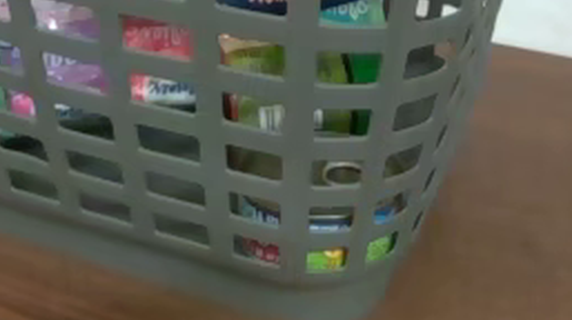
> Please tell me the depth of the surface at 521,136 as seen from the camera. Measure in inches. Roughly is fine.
19 in
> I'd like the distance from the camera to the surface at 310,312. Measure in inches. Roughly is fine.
13 in
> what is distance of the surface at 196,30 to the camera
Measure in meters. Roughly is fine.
0.24 m
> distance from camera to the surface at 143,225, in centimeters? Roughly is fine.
32 cm
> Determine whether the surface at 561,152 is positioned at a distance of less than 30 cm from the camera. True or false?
False
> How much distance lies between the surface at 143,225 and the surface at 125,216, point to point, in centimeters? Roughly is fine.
3 cm
